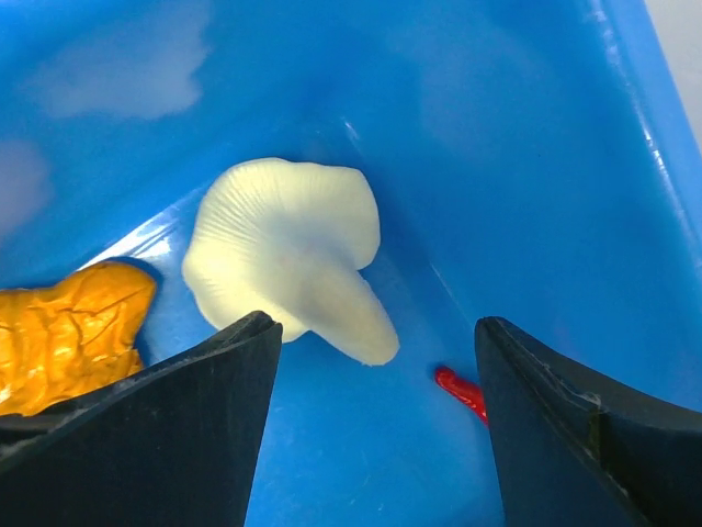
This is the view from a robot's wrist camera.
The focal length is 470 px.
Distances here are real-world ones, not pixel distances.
**Question:** What's the length of the vector from the spot at (112, 296) to the spot at (652, 500)?
**Answer:** 0.171 m

**Question:** Determine the distance from the spot at (542, 115) to the spot at (592, 467).
**Answer:** 0.082 m

**Question:** At what distance from the camera does the spot at (442, 136) appear?
**Answer:** 0.155 m

**Question:** How far is the spot at (112, 296) from where the picture was taken?
**Answer:** 0.174 m

**Question:** What's the difference between how far the spot at (263, 119) is and how far the spot at (158, 485) is from the camera?
**Answer:** 0.112 m

**Question:** Find the distance between the spot at (652, 500) and the camera.
**Answer:** 0.055 m

**Question:** Give me the depth of the spot at (542, 115).
**Answer:** 0.114 m

**Question:** At what distance from the camera does the spot at (592, 467) appear?
**Answer:** 0.066 m

